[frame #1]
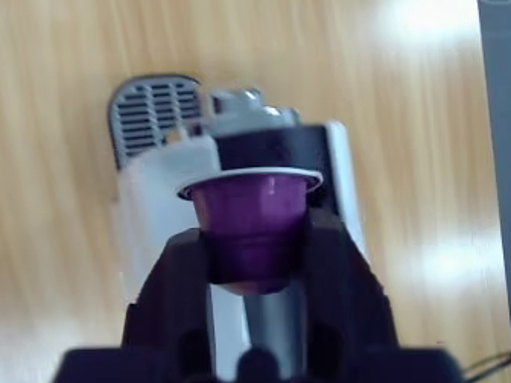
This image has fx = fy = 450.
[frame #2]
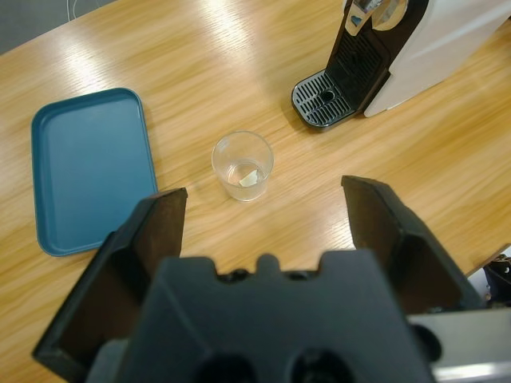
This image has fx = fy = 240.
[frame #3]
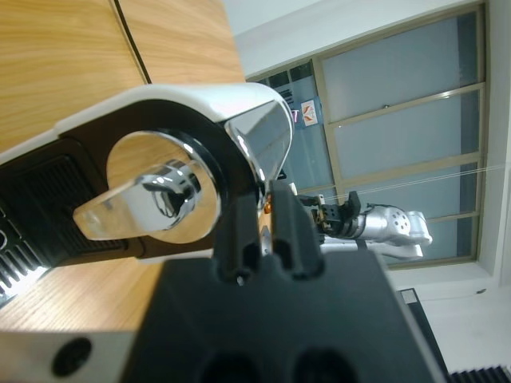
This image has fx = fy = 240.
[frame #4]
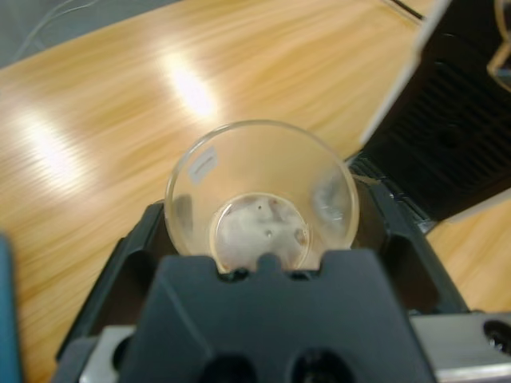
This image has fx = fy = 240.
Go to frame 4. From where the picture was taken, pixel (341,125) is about 24.8cm away.
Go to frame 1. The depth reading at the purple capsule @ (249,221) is 10.4cm.
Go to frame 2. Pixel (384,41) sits 25.1cm from the camera.
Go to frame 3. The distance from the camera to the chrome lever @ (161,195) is 10.6cm.
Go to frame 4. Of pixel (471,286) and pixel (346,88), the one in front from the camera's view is pixel (471,286).
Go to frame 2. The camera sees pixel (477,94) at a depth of 38.9cm.
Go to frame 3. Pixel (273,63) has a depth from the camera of 210.1cm.
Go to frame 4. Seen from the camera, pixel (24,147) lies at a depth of 21.5cm.
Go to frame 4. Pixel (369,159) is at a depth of 20.1cm.
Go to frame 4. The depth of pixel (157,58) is 27.0cm.
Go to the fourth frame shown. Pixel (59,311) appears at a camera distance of 16.5cm.
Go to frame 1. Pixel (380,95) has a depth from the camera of 45.8cm.
